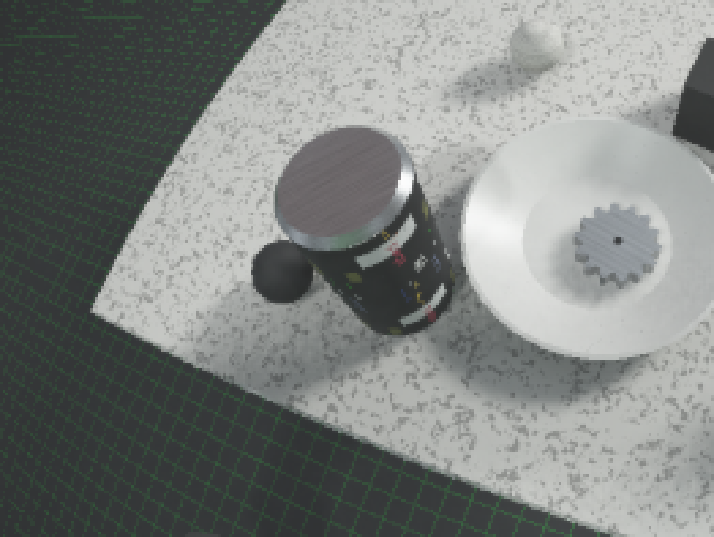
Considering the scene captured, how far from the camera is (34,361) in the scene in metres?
1.332

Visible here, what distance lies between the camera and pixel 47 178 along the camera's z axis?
1.601m

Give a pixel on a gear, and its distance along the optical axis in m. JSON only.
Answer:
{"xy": [617, 246], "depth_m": 0.322}

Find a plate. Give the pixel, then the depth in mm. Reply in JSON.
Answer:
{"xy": [549, 211], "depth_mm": 357}

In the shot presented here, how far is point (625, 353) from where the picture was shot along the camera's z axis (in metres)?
0.287

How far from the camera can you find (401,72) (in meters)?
0.450

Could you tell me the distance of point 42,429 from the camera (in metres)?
1.243

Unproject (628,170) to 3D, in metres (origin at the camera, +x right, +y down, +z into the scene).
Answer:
(0.168, -0.065, 0.349)

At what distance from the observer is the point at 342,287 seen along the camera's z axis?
11.66 inches

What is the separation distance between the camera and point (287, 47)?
1.656 ft

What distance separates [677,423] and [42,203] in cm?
169.4

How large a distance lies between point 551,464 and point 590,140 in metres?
0.204

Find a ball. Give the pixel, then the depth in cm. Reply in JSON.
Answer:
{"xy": [282, 273], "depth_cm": 35.9}

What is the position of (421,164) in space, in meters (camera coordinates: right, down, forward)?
(0.042, -0.071, 0.406)

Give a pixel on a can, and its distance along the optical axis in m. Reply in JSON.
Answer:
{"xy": [366, 227], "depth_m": 0.251}

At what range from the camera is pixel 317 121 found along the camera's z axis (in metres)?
0.453
